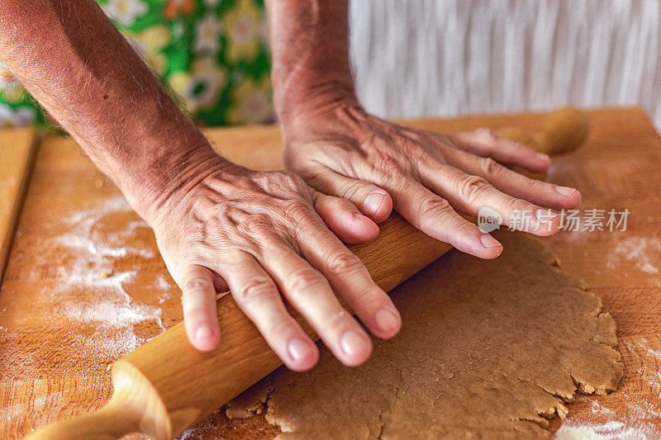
Query: how wide would u say the wooden rolling pin at column 227, row 369 is
A. 10.7cm
B. 5.0cm
Result: B
Query: i need the depth for the wooden rolling pin at column 227, row 369
A. 81.8cm
B. 30.7cm
C. 50.1cm
D. 133.6cm
Result: C
Query: Give an estimate of the distance between the wooden rolling pin at column 227, row 369 and the rolled dough at column 458, row 358.
A. 19.9cm
B. 14.2cm
Result: B
